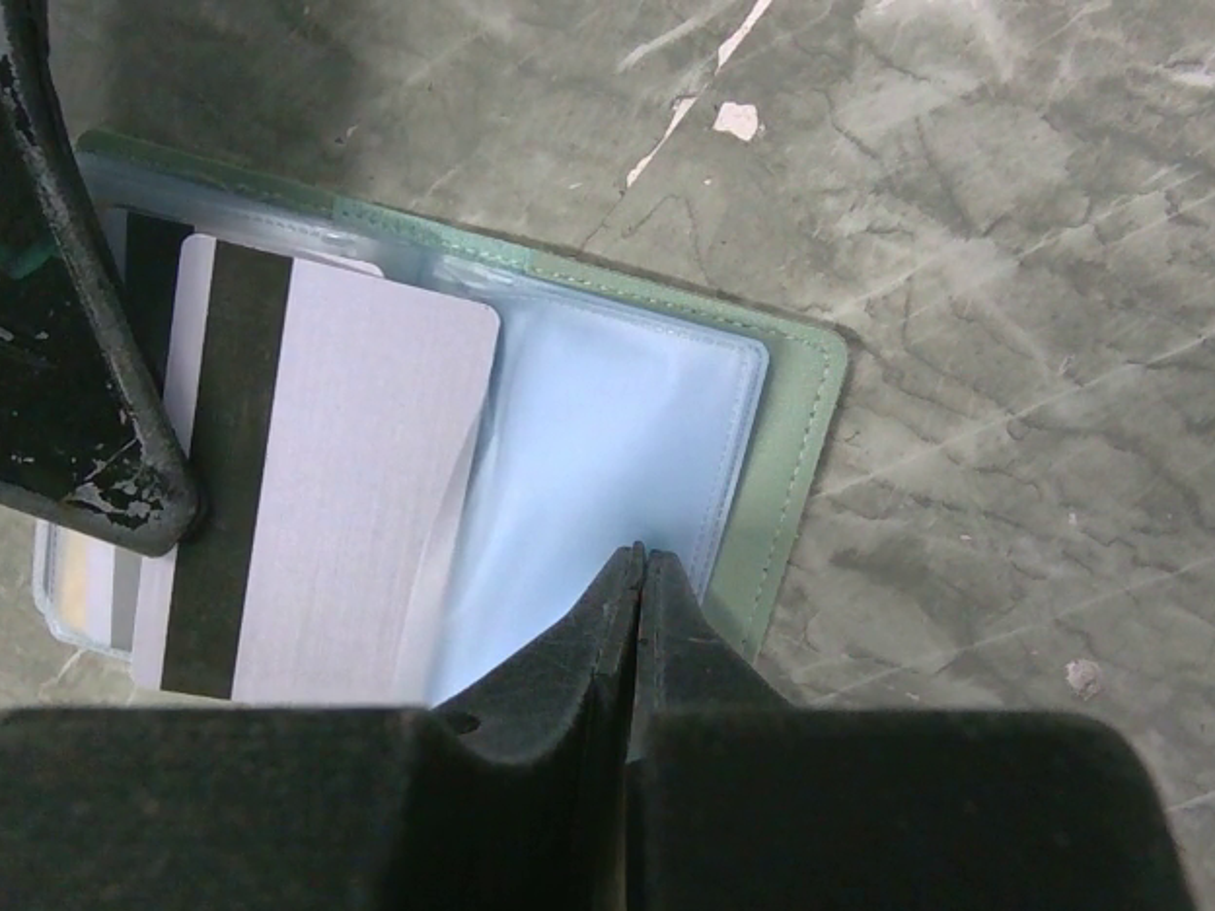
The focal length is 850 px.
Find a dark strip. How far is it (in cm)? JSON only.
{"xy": [252, 273], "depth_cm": 14.5}
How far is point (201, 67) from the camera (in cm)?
16.4
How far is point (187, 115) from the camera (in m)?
0.166
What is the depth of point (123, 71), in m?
0.168
